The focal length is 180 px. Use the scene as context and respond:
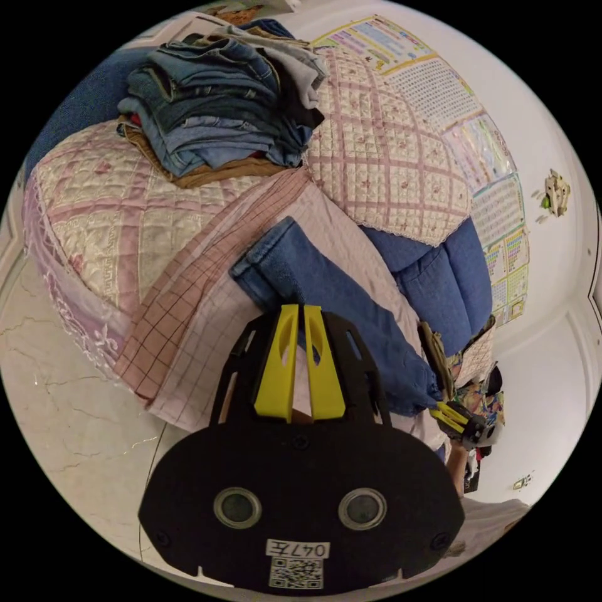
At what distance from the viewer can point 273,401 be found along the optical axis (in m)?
0.065

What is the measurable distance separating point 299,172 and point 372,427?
2.161 ft

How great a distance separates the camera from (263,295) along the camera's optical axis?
0.718 ft

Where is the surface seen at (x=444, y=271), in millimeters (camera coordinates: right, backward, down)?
(745, -754, -190)

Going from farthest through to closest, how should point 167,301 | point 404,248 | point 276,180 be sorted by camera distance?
point 404,248, point 276,180, point 167,301

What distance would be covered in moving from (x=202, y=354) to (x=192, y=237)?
0.151 meters

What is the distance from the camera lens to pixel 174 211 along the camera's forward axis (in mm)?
188

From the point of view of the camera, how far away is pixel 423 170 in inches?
18.59

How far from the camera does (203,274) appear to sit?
0.188 meters

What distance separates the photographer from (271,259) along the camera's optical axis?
20.7 cm

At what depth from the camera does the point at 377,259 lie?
699mm

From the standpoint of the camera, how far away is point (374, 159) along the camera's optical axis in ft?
1.538

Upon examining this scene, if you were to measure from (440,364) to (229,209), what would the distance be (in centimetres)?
100.5

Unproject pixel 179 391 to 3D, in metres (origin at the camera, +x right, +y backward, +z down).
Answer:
(-0.118, -0.131, 0.080)

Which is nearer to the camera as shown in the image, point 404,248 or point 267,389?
point 267,389

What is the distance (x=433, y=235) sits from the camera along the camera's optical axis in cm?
63.2

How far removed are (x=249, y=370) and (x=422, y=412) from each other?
724mm

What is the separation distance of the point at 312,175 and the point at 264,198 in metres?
0.343

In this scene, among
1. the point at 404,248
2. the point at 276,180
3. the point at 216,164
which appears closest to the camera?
the point at 216,164

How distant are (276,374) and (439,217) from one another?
0.902 meters

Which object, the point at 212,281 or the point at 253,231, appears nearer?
the point at 212,281

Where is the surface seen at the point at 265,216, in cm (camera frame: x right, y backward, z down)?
(-7.4, -30.9, -17.6)
